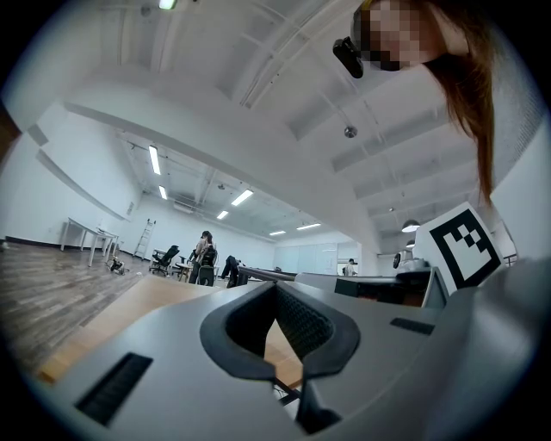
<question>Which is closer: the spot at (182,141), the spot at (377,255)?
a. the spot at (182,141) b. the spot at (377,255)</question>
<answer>a</answer>
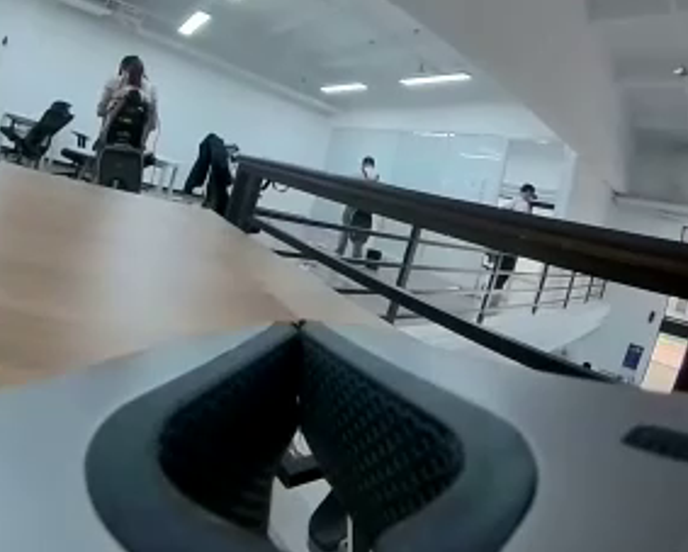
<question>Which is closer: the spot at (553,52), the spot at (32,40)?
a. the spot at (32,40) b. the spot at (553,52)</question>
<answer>b</answer>
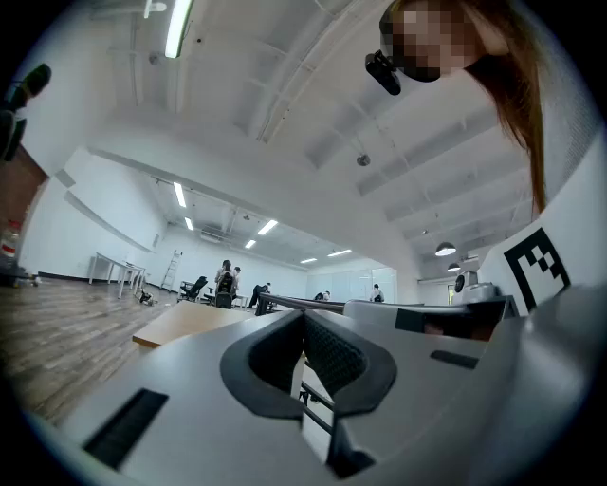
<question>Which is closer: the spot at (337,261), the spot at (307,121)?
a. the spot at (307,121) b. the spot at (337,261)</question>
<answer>a</answer>
